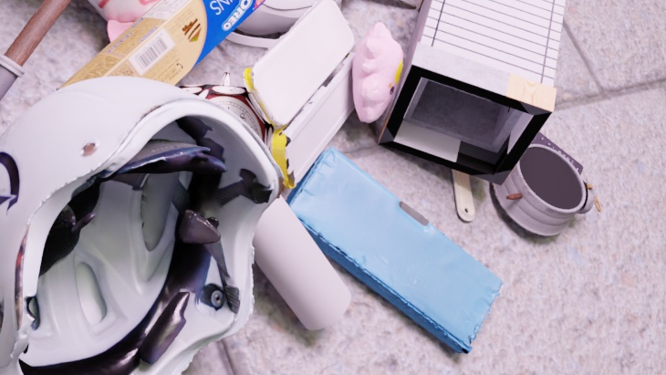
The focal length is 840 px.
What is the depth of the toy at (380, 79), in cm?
87.7
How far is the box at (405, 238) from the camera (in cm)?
83.0
